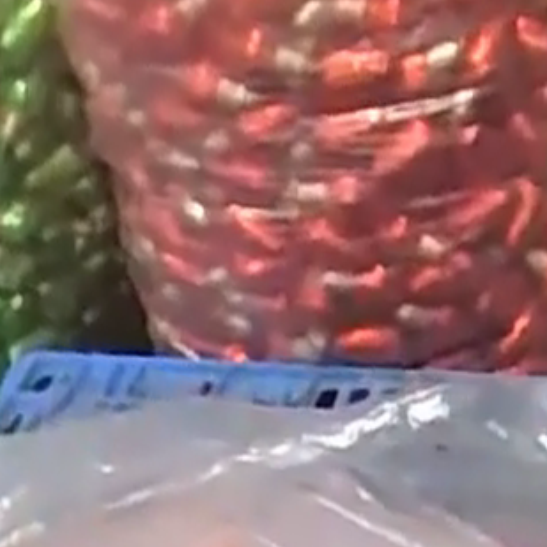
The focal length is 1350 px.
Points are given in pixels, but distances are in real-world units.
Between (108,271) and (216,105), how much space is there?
49.4 cm

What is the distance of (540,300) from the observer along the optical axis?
119.6 centimetres

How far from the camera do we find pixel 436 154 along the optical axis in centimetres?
111.6

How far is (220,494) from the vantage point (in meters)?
0.774

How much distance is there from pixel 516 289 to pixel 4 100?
507 mm

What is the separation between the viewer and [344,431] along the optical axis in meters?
0.766

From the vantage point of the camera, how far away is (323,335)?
122.2 cm

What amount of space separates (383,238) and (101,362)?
1.146 feet

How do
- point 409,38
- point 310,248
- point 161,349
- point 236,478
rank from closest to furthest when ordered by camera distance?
1. point 236,478
2. point 409,38
3. point 310,248
4. point 161,349

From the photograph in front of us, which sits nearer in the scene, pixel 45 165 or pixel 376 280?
pixel 376 280

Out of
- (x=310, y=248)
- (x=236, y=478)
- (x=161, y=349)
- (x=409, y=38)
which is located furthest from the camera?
(x=161, y=349)

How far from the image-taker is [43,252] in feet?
4.634

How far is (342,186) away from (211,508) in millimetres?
393

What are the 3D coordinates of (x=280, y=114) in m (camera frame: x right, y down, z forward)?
(0.006, -0.127, 1.071)

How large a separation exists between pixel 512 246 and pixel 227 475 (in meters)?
0.506

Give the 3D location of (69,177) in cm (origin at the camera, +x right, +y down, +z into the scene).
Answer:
(-20.4, -9.7, 137.9)

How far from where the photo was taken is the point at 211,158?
113.2 cm

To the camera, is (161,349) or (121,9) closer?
(121,9)

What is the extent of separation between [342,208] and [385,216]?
3.6cm

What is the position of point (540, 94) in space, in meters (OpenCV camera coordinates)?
(0.218, -0.146, 1.083)

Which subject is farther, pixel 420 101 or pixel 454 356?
pixel 454 356

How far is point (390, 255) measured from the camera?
115.3 centimetres

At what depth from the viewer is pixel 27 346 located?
4.579 ft
